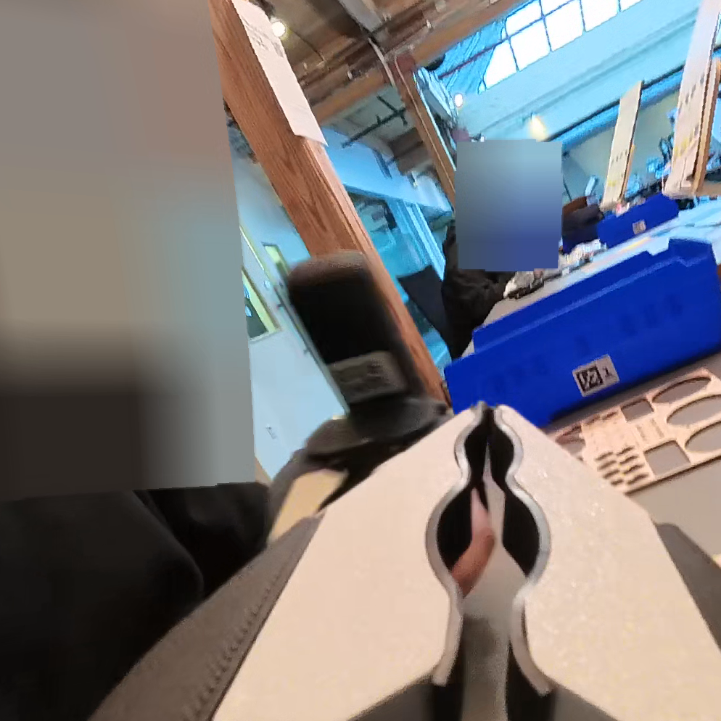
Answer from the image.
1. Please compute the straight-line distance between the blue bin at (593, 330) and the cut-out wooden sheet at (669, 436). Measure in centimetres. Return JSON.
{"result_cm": 16.8}
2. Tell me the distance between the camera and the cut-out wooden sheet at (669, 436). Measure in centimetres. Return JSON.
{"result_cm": 40.0}
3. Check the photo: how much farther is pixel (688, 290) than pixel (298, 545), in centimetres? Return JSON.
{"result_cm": 41.9}
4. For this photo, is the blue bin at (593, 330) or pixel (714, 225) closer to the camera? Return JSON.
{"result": "blue bin at (593, 330)"}
